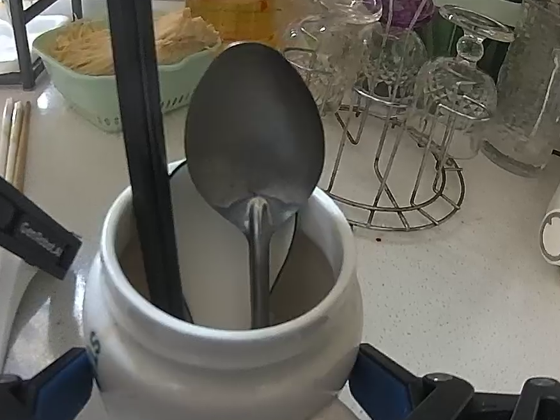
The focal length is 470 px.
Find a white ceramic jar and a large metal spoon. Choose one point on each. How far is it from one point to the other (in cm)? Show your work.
White ceramic jar: at (202, 404), depth ≈ 9.9 cm
Large metal spoon: at (255, 135), depth ≈ 11.3 cm
Gap in the image plane ≈ 6.2 cm
Depth gap = 11.3 - 9.9 = 1.4 cm
Straight-line distance = √(gap in the image plane² + depth gap²) = √(6.2² + 1.4²) = 6.4 cm
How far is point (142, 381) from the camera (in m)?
0.102
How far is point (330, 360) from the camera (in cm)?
10.5
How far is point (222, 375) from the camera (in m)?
0.098
